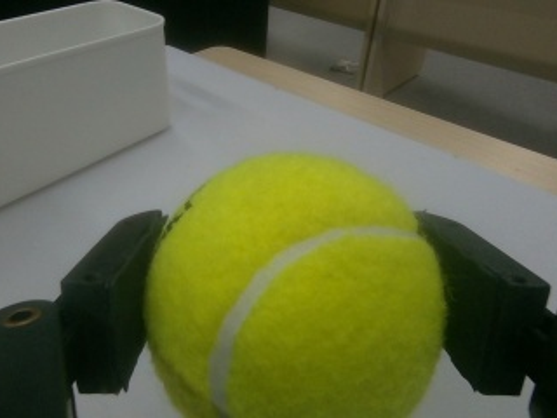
Say whether the ball at (298, 283) sits closer to the lens than the spot at (392, 100) does. Format: JSON
Answer: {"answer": true}
i need the depth for the spot at (70, 114)
Report lengths in millimeters. Format: JSON
Answer: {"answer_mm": 264}
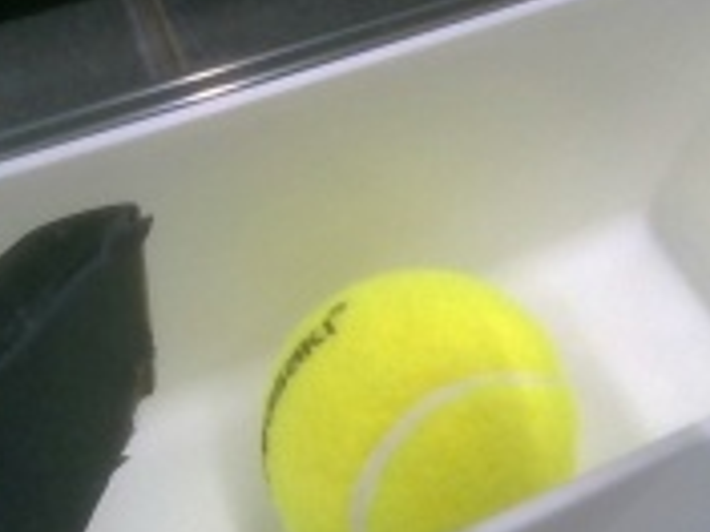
Say whether the yellow tennis ball at (421, 417) sits closer to the lens than the spot at (219, 78) does. Format: JSON
Answer: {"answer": true}
i need the depth for the spot at (167, 401)
Report lengths in millimeters. Format: JSON
Answer: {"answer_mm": 226}
